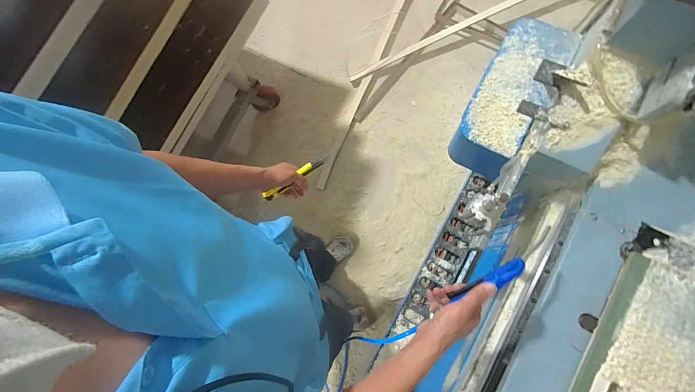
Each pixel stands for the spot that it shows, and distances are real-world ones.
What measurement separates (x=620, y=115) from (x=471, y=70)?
1.093 metres

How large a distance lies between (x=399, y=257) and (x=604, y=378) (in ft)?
3.034

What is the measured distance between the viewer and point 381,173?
5.196 ft

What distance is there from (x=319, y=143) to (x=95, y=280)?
1539 millimetres

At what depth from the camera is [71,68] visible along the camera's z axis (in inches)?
32.25

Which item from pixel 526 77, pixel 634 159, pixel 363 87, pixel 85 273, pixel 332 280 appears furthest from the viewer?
pixel 363 87

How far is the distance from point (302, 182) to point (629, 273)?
0.734 meters

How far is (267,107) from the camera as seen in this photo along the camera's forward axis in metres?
1.744

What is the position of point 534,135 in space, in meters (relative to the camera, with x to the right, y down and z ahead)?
(0.437, -0.142, 0.731)

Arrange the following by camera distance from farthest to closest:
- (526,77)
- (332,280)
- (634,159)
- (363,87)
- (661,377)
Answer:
(363,87) → (332,280) → (526,77) → (634,159) → (661,377)

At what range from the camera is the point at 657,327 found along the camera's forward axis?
616 mm

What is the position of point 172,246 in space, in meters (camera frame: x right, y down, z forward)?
(-0.151, 0.044, 0.272)

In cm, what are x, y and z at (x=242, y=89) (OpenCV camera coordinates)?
(-50.2, -50.8, 150.1)

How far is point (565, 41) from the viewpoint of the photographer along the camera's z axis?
84.0 cm

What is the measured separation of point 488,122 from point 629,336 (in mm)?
546

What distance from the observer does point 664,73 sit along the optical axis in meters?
0.604

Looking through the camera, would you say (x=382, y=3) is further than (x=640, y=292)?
Yes

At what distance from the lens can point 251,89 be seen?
4.962ft

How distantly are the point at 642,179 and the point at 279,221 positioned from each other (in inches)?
31.70

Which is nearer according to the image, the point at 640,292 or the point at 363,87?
the point at 640,292

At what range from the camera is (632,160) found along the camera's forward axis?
0.693 m

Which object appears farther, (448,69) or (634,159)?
(448,69)

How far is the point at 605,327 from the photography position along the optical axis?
0.633 m
